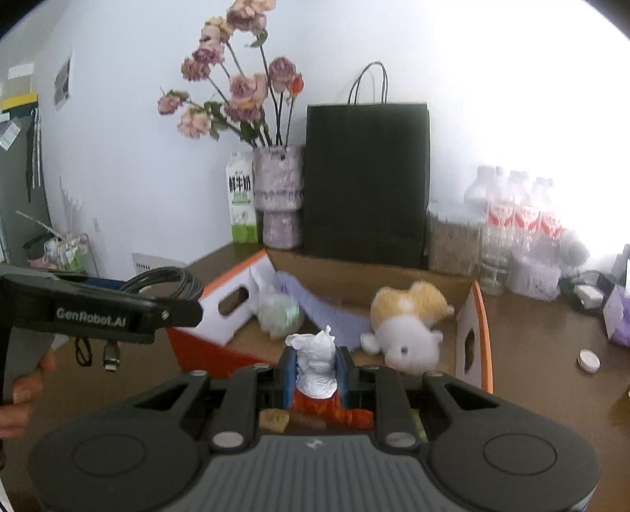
Question: How far does the spot at (341, 232) lie from the point of view of this shot? No need to be exact.
Answer: 61 centimeters

Question: What's the distance to the spot at (377, 351) from the camera position? No need to be exact.
Answer: 34 centimeters

Question: Camera-to-spot at (530, 460) range? No need to be exact.
Answer: 4 centimeters

Question: Is the spot at (455, 306) more distant from the camera than 20 centimeters? Yes or no?
Answer: yes

Question: Of the spot at (108, 164) and the spot at (254, 142), is the latter farther from the camera? Yes or no?
Answer: no

